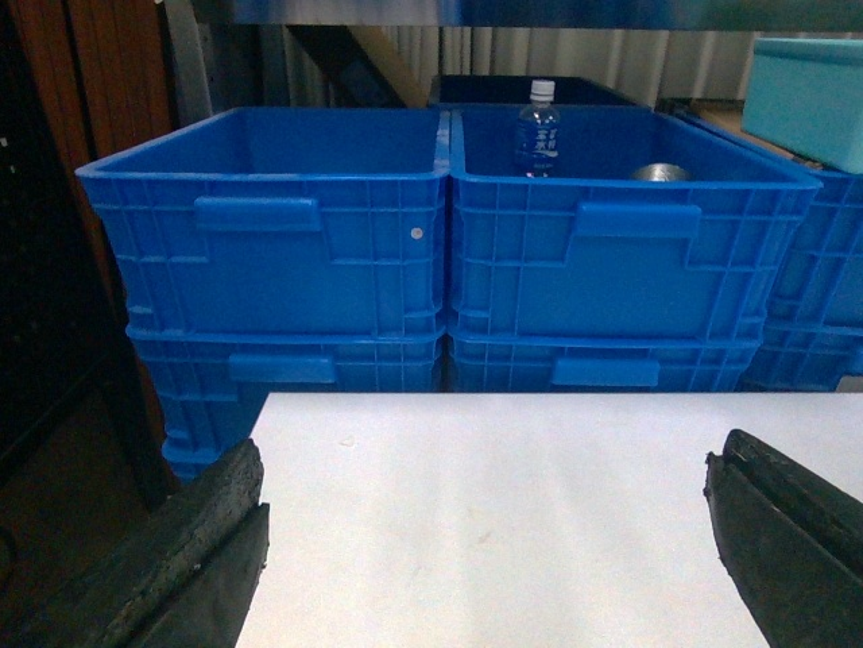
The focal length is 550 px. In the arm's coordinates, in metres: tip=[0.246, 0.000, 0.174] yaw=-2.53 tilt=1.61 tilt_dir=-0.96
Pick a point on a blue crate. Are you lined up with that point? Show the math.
Blue crate: pixel (256, 219)
Where the gripper would land if lowered vertically: below the picture
Offset right in the picture ≈ -0.160 m
Offset up in the picture ≈ 0.362 m
Picture right, in the arm's axes = (cos(yaw), sin(yaw)) = (cos(-2.53), sin(-2.53)) = (-0.819, -0.574)
Picture up, in the arm's axes = (-sin(yaw), cos(yaw)) = (0.574, -0.819)
Move = offset right * picture right + offset up * picture up = -0.160 * (-0.819, -0.574) + 0.362 * (0.574, -0.819) = (0.339, -0.205) m
Goal = tip + move = (0.246, 0.000) + (0.339, -0.205) = (0.585, -0.205) m
Distance to move = sqrt(0.339^2 + (-0.205)^2) = 0.396 m
Lined up (within 0.02 m)? 0.396 >= 0.02, so no
